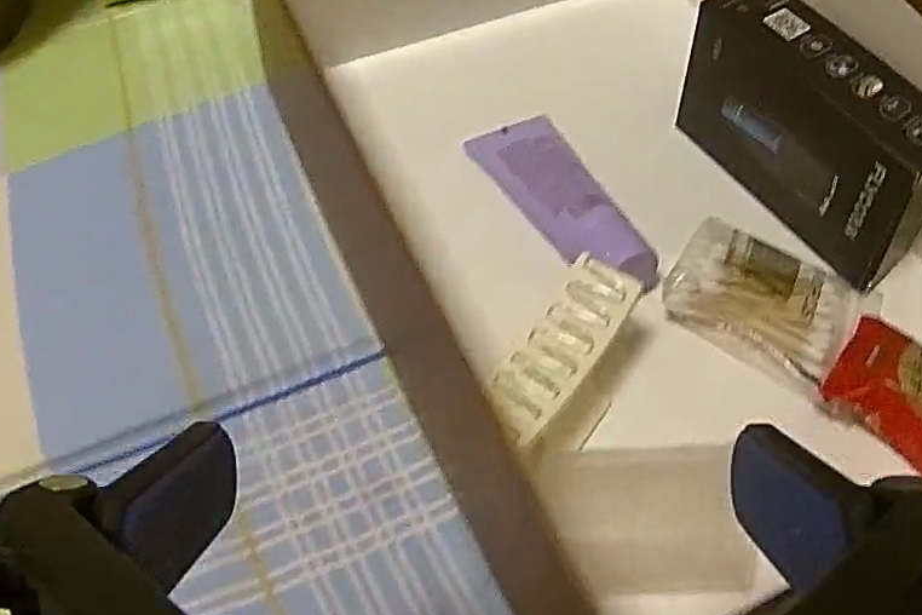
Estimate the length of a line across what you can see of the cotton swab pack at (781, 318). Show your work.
Actual size ≈ 5.2 cm
Endpoints: (753, 366), (817, 260)
Size in pixels = √((817 − 753)² + (366 − 260)²) = 124 px
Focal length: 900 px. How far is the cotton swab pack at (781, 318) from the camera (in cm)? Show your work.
Depth = focal length × actual size ÷ size in pixels = 900 × 5.2 ÷ 124 = 37.7 cm
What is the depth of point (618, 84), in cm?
46.4
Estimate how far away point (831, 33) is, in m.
0.37
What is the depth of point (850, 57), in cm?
36.2
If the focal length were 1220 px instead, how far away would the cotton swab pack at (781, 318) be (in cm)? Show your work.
Depth = focal length × actual size ÷ size in pixels = 1220 × 5.2 ÷ 124 = 51.2 cm
